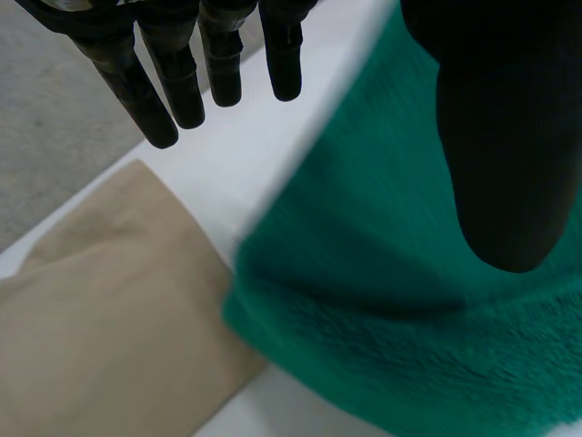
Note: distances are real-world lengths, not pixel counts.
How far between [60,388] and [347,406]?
0.549 feet

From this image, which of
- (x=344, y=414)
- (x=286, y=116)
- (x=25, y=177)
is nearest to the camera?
(x=344, y=414)

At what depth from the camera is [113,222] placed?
0.909 ft

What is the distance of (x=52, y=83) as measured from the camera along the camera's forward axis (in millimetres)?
471

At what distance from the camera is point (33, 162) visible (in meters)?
0.484

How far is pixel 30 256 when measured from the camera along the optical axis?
28.2 centimetres

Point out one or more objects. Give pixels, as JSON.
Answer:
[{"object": "towel", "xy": [390, 300]}]

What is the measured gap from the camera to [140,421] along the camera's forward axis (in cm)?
18.5

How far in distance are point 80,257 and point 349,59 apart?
1.128ft

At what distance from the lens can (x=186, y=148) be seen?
0.435 meters

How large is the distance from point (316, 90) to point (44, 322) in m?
0.324

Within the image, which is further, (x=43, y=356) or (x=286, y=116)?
(x=286, y=116)

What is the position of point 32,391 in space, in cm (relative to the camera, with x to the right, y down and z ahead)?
(-15.4, 10.1, 20.9)

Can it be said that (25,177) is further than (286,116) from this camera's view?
Yes

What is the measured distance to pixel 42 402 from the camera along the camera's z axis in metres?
0.204

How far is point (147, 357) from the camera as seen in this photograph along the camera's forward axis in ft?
0.673

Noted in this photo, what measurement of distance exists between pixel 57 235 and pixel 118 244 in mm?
59

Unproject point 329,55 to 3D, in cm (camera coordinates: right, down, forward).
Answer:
(4.7, -20.7, 44.6)
